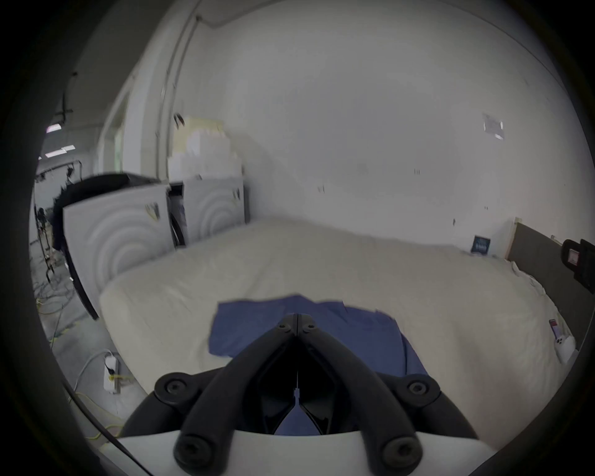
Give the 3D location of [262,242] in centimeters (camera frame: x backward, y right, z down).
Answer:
(-82.1, -16.7, 1.9)

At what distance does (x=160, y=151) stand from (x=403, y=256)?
2087mm

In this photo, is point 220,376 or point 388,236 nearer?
point 220,376

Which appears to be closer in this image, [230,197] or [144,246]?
[144,246]

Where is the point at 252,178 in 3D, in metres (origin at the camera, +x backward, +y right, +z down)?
(-1.385, -0.380, -0.499)

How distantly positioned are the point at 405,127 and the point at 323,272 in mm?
1043

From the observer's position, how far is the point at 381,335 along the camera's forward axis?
0.347 meters

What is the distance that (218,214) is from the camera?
3.585 ft

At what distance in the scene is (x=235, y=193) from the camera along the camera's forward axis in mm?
1217

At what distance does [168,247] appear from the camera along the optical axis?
2.522 ft

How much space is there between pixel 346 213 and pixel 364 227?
156 mm

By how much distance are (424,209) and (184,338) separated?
1.328 m

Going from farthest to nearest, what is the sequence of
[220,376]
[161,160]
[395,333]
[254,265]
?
[161,160], [254,265], [395,333], [220,376]

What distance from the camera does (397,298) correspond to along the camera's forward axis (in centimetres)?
46.6

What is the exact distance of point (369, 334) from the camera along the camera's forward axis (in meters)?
0.357

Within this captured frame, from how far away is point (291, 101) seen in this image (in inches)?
41.27

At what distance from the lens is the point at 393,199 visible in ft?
3.355

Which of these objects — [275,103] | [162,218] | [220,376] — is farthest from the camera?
[275,103]

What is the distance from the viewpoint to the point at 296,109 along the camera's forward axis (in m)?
1.060

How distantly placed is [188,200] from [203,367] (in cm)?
86.7

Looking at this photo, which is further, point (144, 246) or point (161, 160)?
point (161, 160)

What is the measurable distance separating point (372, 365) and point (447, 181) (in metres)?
1.164

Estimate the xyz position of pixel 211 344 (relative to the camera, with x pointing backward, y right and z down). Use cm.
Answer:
(-30.2, -18.6, 22.6)
